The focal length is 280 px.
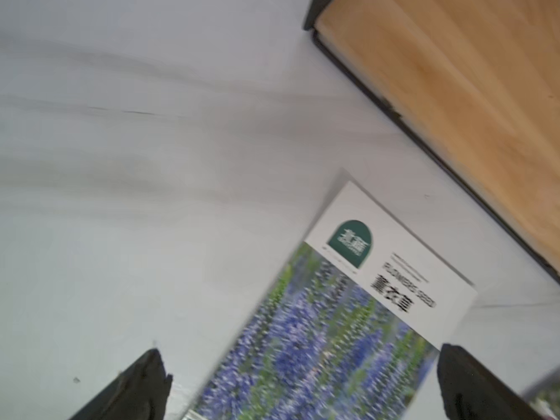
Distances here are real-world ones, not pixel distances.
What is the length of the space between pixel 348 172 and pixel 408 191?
0.042 metres

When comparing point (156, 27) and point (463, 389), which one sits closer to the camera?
point (463, 389)

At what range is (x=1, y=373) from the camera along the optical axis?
0.146 metres

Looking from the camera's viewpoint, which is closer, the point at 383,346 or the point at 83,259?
the point at 83,259

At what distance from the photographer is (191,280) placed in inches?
6.26

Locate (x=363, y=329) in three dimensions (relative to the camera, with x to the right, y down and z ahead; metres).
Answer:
(0.052, 0.068, 0.175)

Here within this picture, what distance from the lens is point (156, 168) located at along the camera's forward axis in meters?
0.155

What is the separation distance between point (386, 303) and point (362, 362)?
37 mm

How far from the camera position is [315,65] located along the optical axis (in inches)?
6.59

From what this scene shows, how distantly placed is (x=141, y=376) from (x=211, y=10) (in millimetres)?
168

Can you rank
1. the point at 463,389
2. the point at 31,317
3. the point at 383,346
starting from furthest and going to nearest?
the point at 383,346 → the point at 31,317 → the point at 463,389

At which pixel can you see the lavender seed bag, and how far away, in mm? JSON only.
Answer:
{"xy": [319, 347], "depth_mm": 171}

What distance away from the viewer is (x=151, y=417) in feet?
0.296

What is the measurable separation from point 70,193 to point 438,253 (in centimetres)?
21.5

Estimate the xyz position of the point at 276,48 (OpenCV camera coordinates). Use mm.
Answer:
(-1, -90, 164)

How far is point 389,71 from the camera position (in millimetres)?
166

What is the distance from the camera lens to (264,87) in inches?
6.43

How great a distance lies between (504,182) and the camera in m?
0.179
